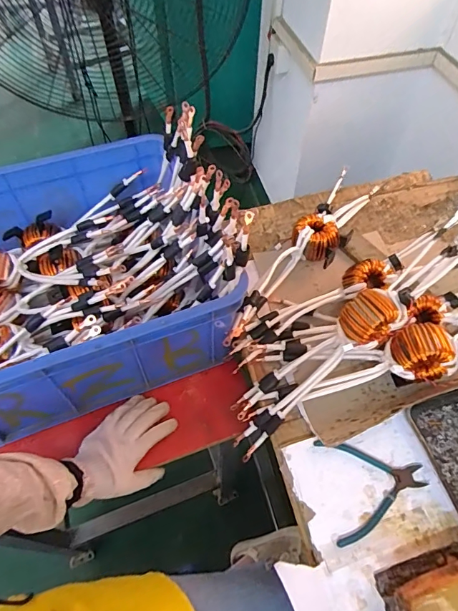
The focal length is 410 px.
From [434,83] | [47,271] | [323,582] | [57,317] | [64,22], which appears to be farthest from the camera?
[434,83]

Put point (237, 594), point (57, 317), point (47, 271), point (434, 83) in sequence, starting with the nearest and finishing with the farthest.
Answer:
point (237, 594) < point (57, 317) < point (47, 271) < point (434, 83)

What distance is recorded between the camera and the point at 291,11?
4.290ft

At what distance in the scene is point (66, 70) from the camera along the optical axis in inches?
47.15

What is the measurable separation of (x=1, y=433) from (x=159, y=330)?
321 mm

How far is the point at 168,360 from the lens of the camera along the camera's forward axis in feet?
2.230

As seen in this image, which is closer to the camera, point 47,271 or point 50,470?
point 50,470

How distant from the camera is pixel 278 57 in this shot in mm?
1348

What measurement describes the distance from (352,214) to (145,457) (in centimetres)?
61.6

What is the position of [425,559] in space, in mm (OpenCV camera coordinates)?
(241, 311, 500)

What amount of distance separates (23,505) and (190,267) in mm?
380

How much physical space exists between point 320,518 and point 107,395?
378 mm

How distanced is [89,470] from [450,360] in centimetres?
54.3

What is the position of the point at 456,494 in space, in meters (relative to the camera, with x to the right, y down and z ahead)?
(0.303, 0.251, 0.542)

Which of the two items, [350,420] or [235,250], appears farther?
[350,420]

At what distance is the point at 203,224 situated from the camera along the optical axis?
1.999 ft

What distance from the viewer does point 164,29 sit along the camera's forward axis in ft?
3.957

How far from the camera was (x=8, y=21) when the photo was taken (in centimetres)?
101.3

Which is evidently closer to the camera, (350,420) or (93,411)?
(350,420)

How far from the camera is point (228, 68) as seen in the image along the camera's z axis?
1700 millimetres

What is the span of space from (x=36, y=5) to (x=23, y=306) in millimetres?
766

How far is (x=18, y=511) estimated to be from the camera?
0.441 metres

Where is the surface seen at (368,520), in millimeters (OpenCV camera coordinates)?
(180, 276, 524)
